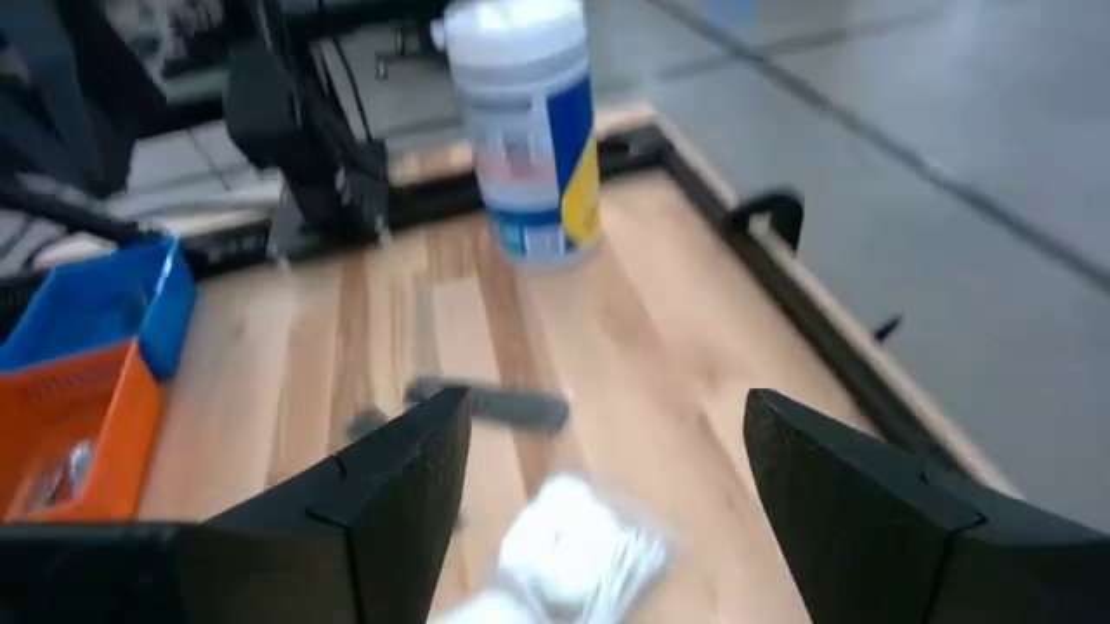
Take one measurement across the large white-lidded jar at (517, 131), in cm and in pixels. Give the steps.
True size ≈ 10.0 cm
Edges: (470, 135), (594, 125)
Size in the image = √((594 − 470)² + (135 − 125)²) = 124 px
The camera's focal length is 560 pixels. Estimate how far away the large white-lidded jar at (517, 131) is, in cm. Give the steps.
Depth = focal length × true size ÷ size in the image = 560 × 10.0 ÷ 124 = 45.2 cm
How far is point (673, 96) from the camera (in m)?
2.687
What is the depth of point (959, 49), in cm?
266.3
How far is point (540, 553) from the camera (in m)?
0.305
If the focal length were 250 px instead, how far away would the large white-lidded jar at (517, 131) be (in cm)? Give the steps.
Depth = focal length × true size ÷ size in the image = 250 × 10.0 ÷ 124 = 20.2 cm
